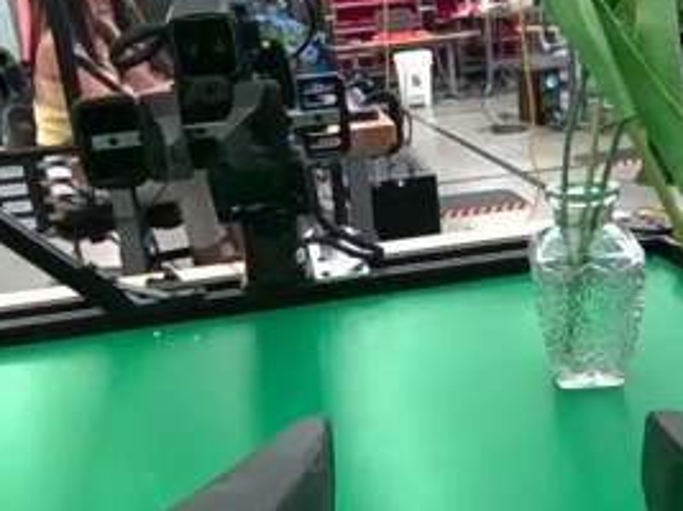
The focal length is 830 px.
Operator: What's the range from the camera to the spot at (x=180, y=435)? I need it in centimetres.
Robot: 55.7cm
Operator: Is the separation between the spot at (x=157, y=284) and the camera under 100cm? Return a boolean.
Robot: True
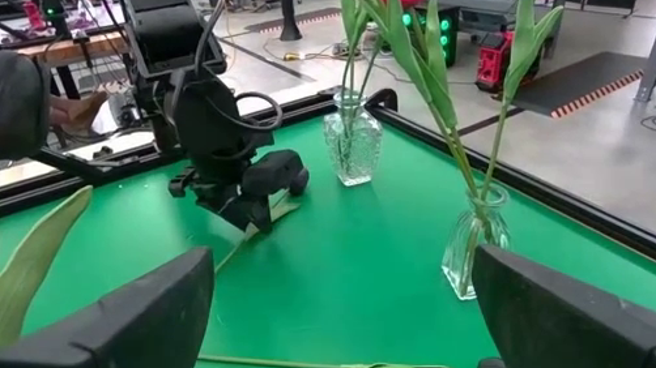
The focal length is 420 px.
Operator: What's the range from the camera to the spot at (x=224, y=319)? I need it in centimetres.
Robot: 44.7cm
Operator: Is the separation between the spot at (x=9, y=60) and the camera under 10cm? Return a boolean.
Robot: False
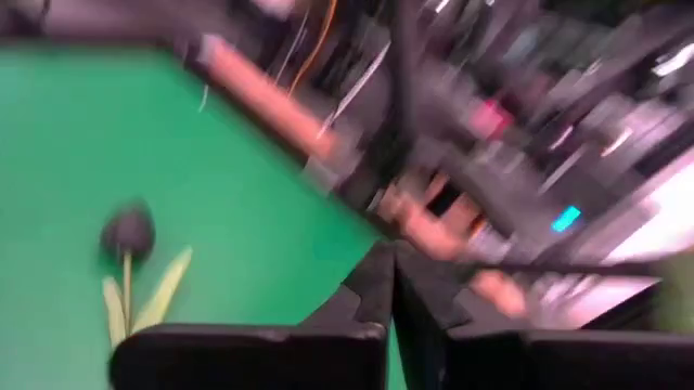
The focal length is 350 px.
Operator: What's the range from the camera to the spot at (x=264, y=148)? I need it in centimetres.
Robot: 48.0cm
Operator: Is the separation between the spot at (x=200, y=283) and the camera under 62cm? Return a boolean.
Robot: True
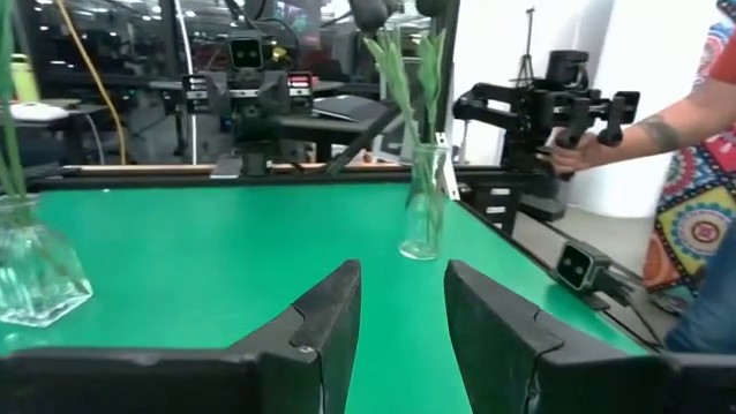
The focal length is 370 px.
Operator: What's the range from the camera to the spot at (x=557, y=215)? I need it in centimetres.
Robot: 324.2cm
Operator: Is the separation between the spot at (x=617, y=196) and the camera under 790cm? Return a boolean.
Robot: True
